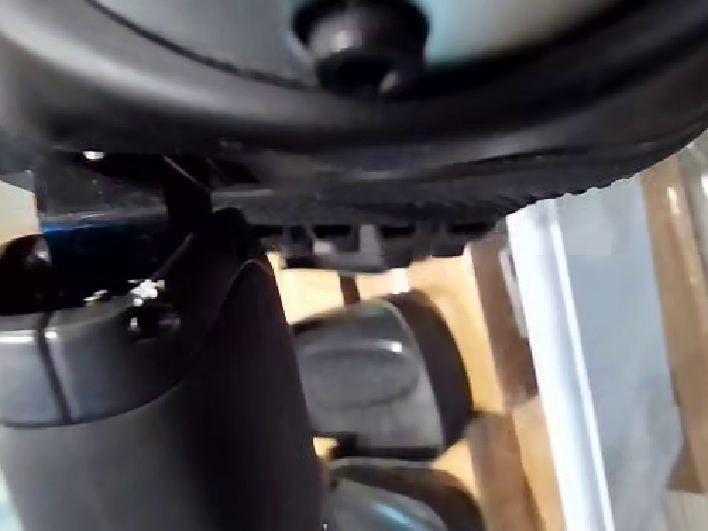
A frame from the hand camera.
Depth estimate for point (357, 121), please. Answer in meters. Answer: 0.054 m
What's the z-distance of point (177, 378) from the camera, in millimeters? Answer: 53 mm
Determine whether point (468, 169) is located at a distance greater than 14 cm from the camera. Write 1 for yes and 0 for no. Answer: 0
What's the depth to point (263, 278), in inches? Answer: 3.0 in
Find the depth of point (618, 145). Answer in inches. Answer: 2.4 in
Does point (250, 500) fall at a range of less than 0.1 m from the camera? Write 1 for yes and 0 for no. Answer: 1
